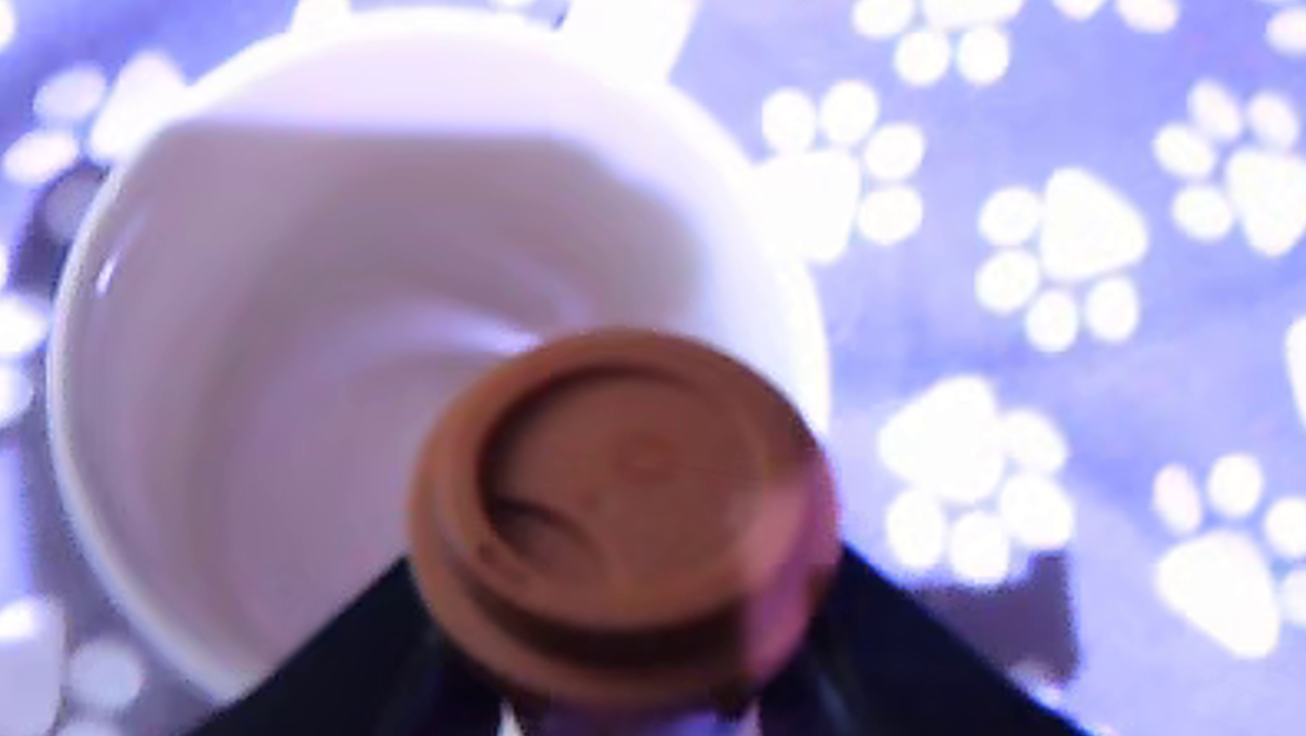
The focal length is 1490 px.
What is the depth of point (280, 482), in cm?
20.8
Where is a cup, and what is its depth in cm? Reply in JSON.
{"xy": [432, 343], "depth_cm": 21.7}
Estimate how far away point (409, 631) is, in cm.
10.0
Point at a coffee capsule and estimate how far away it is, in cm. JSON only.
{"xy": [621, 538], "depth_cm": 9.1}
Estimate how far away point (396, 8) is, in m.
0.256
